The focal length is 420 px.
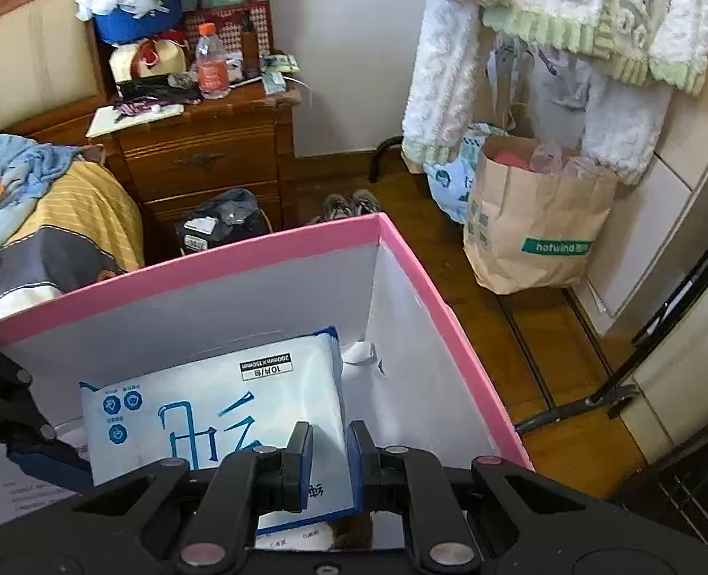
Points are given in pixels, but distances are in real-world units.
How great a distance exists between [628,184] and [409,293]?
938mm

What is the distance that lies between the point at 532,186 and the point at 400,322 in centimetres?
71.7

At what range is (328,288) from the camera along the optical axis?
0.197 m

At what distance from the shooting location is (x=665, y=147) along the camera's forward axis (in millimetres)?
718

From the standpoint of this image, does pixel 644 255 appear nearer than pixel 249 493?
No

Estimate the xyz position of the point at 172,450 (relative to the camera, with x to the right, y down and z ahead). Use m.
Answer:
(-0.069, 0.061, 0.142)

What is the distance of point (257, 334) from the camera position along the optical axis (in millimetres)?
204

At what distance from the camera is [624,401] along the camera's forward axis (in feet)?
2.821

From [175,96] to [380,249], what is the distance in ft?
2.714

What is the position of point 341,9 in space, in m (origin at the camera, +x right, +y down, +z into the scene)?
(-0.020, -0.798, 1.012)

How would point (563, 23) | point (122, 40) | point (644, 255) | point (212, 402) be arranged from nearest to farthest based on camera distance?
point (212, 402), point (563, 23), point (122, 40), point (644, 255)

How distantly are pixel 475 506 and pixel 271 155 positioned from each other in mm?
931

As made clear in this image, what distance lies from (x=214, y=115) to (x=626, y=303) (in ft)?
3.575

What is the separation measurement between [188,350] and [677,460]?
0.766 metres

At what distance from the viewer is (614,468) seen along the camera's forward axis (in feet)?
2.653

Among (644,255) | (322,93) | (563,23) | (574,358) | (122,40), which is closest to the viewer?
(563,23)

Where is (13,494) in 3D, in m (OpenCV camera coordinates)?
(-0.211, 0.121, 0.173)

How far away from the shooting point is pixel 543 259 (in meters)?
0.867

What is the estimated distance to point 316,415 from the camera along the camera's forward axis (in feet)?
0.488

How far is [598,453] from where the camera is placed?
2.739ft

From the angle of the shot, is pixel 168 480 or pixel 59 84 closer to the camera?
pixel 168 480

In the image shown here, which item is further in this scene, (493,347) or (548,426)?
(493,347)

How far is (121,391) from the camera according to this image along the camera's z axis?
0.147m
